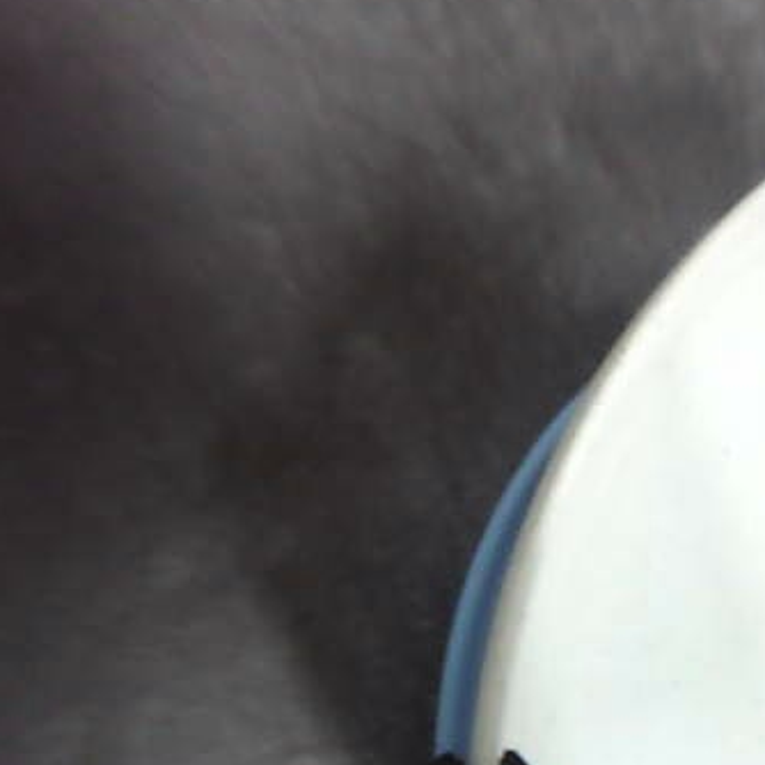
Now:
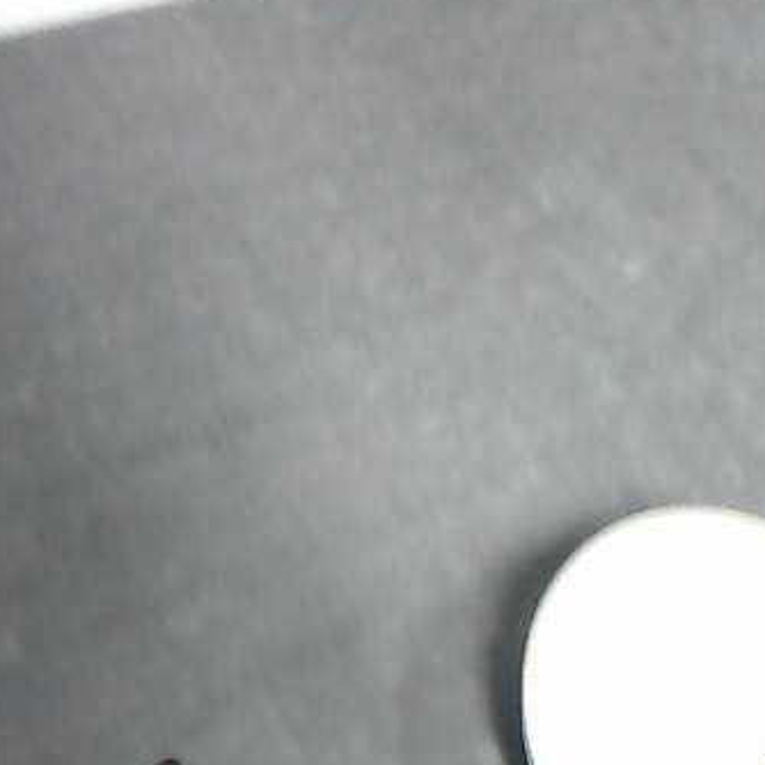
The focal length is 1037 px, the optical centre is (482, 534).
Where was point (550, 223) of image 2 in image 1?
out of view
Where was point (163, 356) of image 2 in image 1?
out of view
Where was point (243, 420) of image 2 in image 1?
out of view
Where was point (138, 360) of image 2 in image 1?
out of view
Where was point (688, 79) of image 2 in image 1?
out of view
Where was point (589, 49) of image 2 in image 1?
out of view
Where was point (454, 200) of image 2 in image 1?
out of view
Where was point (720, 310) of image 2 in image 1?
out of view
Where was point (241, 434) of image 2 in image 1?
out of view
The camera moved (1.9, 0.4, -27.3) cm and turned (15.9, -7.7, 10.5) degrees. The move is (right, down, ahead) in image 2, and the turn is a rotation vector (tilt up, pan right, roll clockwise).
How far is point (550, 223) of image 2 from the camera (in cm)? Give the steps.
Same point in image 1: out of view, so can't triangulate
Estimated depth: about 60.8 cm
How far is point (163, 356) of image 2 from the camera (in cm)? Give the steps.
Same point in image 1: out of view, so can't triangulate
Estimated depth: about 51.4 cm
